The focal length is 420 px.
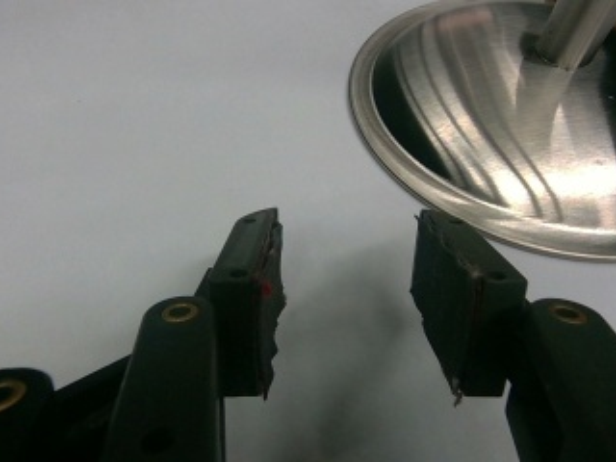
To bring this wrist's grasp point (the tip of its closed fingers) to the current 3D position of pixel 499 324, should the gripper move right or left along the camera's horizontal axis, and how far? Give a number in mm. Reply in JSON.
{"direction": "right", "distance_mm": 21}

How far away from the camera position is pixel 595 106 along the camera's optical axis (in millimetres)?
147

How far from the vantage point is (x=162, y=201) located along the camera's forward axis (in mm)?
135

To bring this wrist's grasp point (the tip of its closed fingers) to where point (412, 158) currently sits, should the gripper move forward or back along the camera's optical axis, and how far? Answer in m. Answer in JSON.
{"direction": "forward", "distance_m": 0.025}

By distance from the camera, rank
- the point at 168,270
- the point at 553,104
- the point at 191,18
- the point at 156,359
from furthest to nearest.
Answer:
the point at 191,18
the point at 553,104
the point at 168,270
the point at 156,359

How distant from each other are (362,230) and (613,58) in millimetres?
126

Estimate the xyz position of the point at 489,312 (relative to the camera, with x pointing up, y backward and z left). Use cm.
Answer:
(-1.3, -6.7, -2.9)

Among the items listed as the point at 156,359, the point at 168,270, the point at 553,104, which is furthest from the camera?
the point at 553,104

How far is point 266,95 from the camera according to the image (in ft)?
0.540

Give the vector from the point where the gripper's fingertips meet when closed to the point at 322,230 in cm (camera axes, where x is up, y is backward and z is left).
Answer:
(0.2, -1.6, 0.6)

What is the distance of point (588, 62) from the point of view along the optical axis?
0.474 ft

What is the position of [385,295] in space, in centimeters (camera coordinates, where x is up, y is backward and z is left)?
(-1.8, -11.5, -2.1)

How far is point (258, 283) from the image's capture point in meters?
0.070

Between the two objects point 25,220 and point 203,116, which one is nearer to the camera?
point 25,220

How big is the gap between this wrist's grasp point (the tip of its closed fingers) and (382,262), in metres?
0.016

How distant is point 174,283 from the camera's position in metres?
0.119

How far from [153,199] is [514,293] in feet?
0.363

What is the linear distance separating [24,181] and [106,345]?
7.2cm

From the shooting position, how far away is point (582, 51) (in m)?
0.138

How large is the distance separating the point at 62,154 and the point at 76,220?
0.105 feet

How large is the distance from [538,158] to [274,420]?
114 mm

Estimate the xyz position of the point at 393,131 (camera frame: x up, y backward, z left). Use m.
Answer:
(0.035, -0.146, -0.030)

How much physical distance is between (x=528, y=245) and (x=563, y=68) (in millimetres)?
72

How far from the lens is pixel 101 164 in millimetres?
145

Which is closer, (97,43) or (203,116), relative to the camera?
(203,116)

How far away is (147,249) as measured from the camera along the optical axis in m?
0.125

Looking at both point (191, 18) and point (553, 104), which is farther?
point (191, 18)
